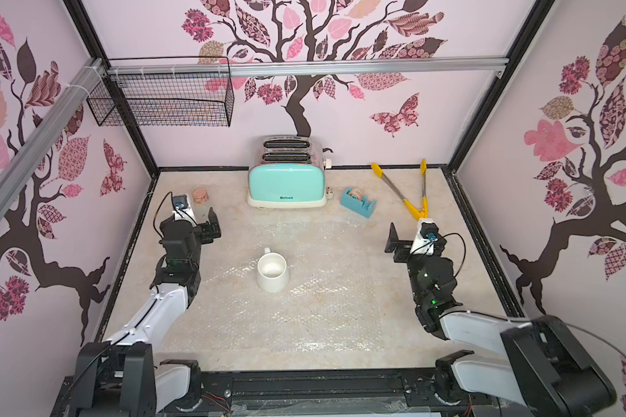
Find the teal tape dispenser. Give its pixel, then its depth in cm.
(354, 200), 107.2 cm
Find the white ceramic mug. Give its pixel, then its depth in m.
(272, 275), 0.849 m
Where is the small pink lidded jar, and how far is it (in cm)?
(200, 196), 100.2 cm
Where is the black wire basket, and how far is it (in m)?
(153, 86), 0.938 m
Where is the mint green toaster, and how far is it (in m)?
(288, 171), 0.983 m
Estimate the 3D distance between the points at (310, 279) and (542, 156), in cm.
71.7
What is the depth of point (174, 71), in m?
0.92
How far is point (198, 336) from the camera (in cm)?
84.2
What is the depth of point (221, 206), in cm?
111.5
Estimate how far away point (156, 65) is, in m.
0.92
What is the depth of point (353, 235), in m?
1.04
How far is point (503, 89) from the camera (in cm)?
98.7
